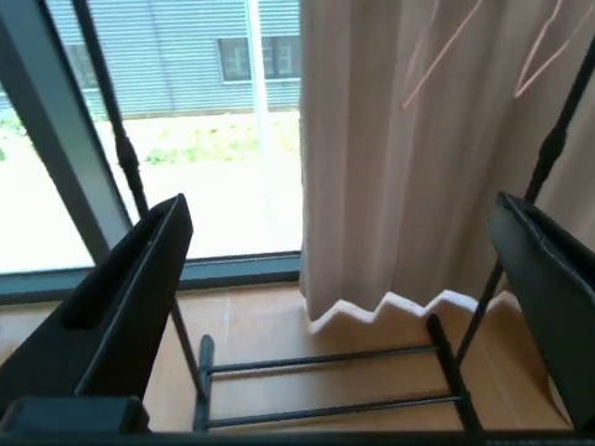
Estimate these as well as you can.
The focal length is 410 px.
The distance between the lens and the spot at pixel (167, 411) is 116.7 centimeters.
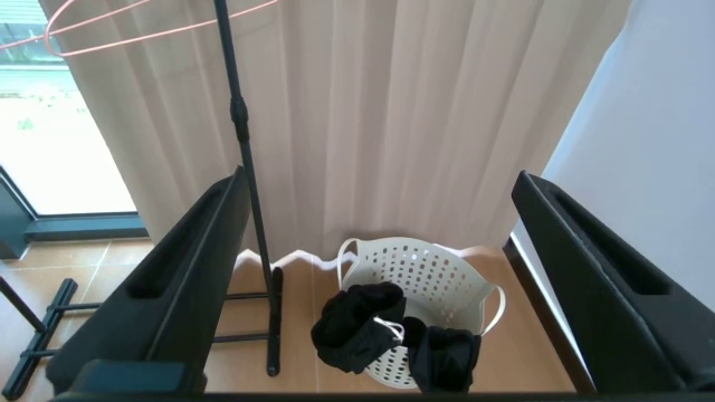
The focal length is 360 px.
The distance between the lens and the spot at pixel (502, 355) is 126.6 centimeters.
